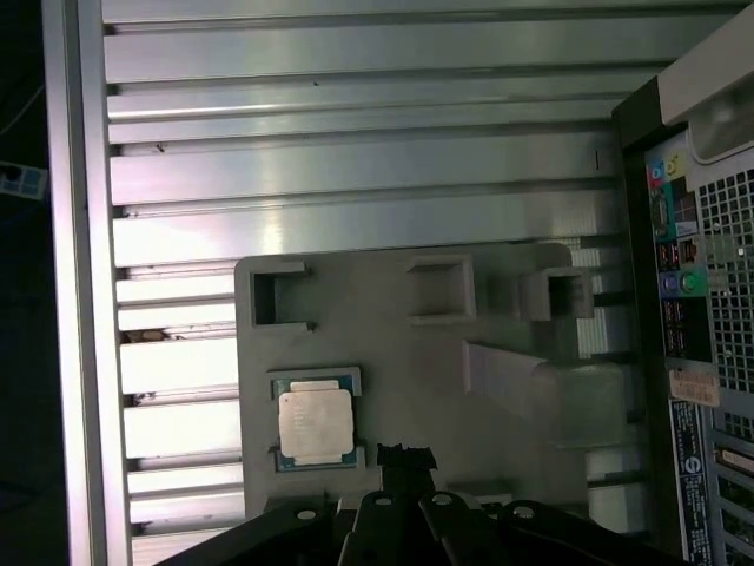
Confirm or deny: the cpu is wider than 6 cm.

no

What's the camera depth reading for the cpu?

27.5 cm

